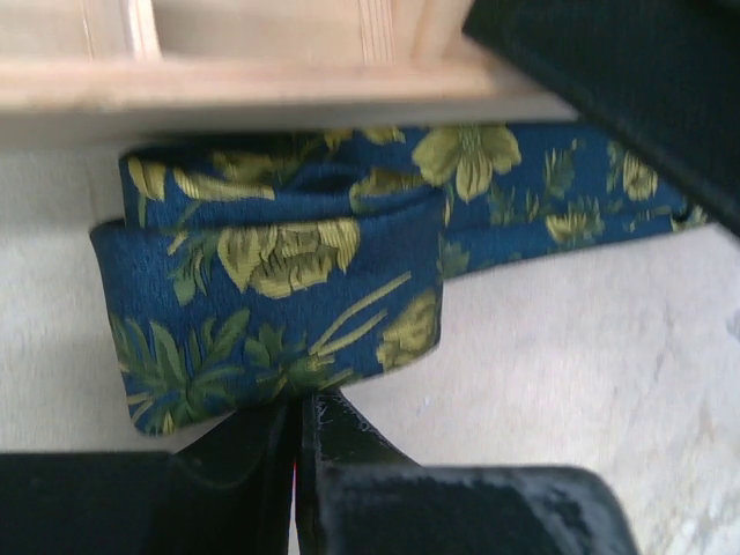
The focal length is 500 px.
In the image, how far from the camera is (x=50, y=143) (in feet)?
0.33

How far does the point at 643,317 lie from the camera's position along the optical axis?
0.823ft

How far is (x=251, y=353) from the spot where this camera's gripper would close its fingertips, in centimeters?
5.2

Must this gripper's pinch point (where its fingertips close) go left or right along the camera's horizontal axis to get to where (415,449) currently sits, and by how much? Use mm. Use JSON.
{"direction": "right", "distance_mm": 36}

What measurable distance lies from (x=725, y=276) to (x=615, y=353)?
0.334ft

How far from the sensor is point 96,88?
7.1cm

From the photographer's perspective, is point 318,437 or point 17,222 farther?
point 17,222

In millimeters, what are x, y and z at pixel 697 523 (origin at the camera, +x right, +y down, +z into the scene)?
(193, 146, 306)

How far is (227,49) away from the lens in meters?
0.13

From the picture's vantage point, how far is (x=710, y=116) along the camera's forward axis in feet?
0.27

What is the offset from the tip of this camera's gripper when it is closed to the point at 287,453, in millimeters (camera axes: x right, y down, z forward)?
(4, 7, -54)

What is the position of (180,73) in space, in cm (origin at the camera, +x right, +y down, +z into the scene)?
(-3.0, -3.3, 7.7)

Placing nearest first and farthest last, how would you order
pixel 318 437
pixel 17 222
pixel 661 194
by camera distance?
1. pixel 318 437
2. pixel 17 222
3. pixel 661 194

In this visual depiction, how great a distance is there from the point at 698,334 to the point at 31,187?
0.31 metres

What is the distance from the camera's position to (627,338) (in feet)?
0.81

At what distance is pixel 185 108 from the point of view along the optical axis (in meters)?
0.08

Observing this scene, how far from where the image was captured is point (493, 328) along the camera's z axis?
19.6 centimetres

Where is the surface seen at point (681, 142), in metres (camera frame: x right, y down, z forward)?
(0.050, -0.022, 0.085)

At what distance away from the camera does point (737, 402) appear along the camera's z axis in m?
0.32

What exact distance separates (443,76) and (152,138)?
0.06 m

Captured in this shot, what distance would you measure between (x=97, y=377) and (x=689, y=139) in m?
0.14

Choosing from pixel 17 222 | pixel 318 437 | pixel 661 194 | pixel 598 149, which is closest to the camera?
pixel 318 437

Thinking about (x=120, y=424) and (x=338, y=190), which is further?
(x=120, y=424)

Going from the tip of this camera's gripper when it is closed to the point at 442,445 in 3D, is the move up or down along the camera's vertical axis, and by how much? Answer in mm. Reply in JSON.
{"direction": "down", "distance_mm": 37}

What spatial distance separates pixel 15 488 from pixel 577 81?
10.1 cm

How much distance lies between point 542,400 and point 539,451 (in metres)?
0.02

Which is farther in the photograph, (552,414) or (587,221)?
(552,414)
